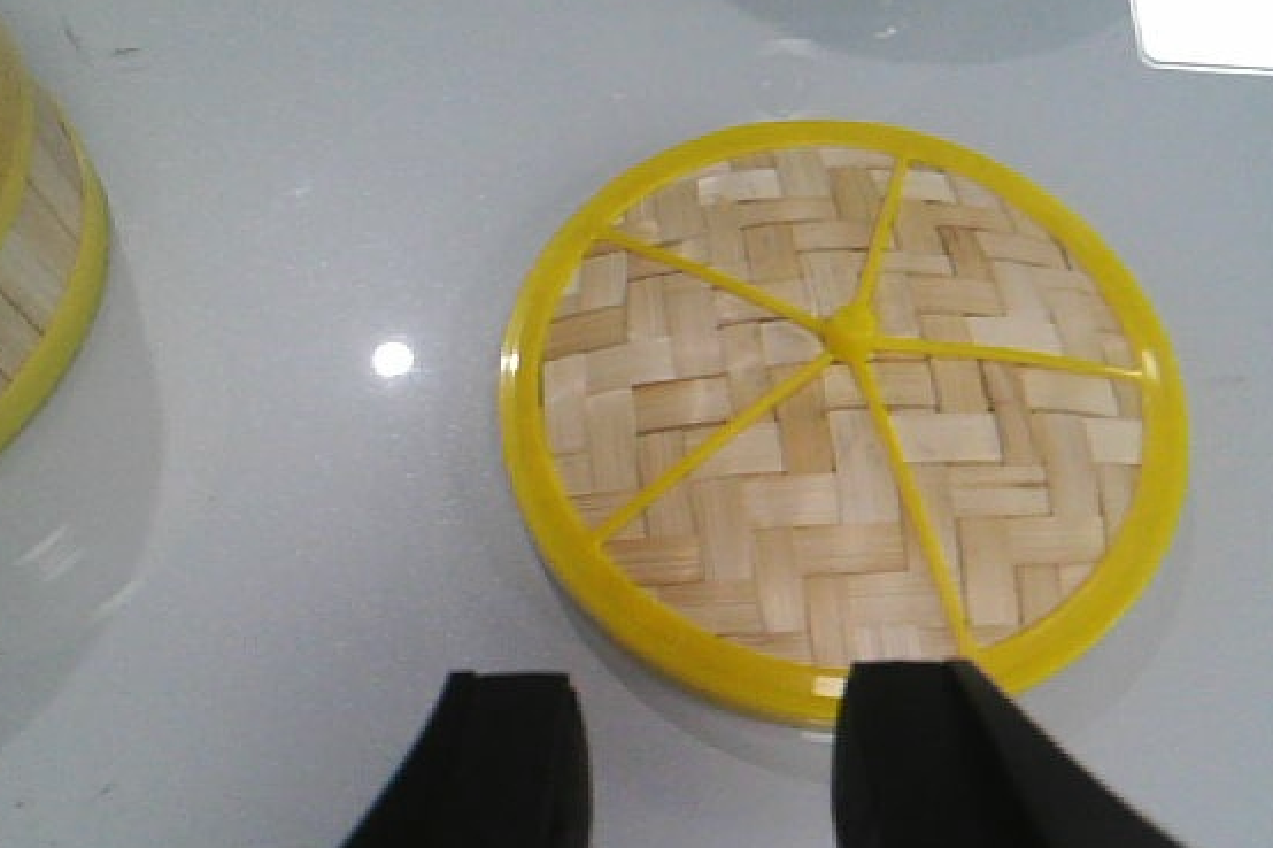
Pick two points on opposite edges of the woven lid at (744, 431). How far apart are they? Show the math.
Physical span ≈ 21.9 cm
Edges: (512, 473), (1170, 355)
Span in pixels = sqrt((1170 - 512)^2 + (473 - 355)^2) = 668 px
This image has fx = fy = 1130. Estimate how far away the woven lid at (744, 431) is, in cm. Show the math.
Depth = focal length * physical span / span in pixels = 1130 * 21.9 / 668 = 37.0 cm
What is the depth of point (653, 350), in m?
0.361
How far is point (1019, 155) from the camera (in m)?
0.439
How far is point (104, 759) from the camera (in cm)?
32.8
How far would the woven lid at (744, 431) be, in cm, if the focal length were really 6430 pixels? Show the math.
Depth = focal length * physical span / span in pixels = 6430 * 21.9 / 668 = 210.8 cm
